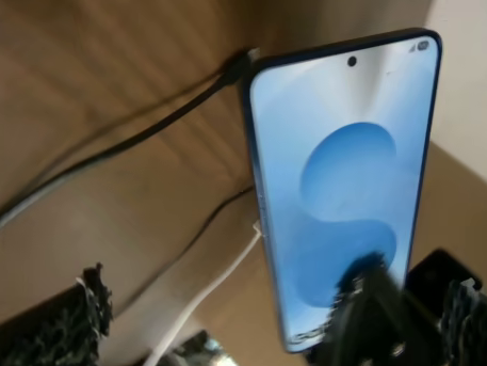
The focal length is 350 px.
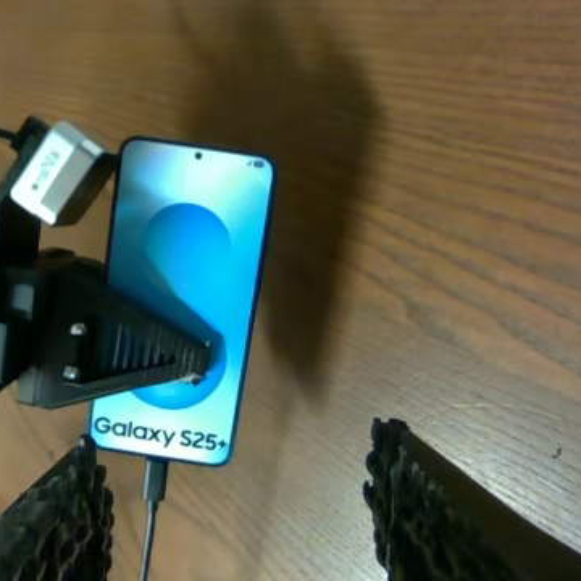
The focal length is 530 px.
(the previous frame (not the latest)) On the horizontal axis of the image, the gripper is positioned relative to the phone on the left.
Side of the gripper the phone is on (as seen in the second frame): left
